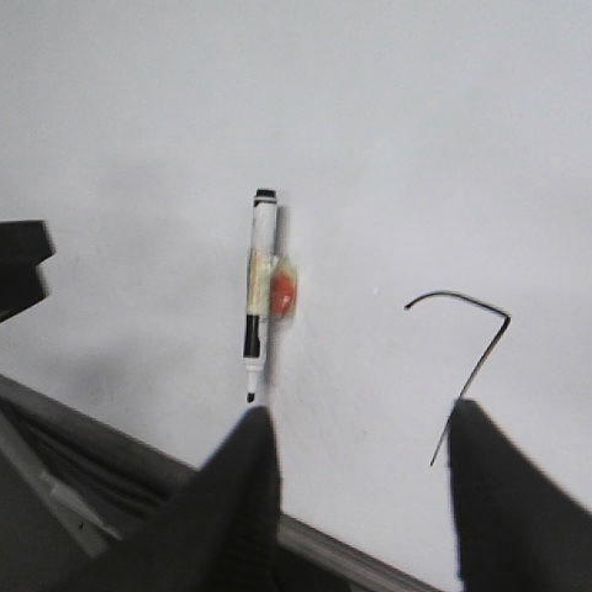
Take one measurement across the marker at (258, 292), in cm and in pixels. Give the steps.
Actual size ≈ 14.7 cm
Edges: (250, 402), (266, 188)
Size in the image = √((266 - 250)² + (402 - 188)²) = 215 px
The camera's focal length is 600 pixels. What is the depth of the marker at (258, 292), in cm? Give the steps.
Distance from the camera = focal length × actual size / size in the image = 600 × 14.7 / 215 = 41.0 cm
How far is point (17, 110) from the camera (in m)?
0.603
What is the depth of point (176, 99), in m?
0.477
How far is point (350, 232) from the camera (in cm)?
38.3
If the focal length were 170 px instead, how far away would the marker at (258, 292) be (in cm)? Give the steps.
Distance from the camera = focal length × actual size / size in the image = 170 × 14.7 / 215 = 11.6 cm
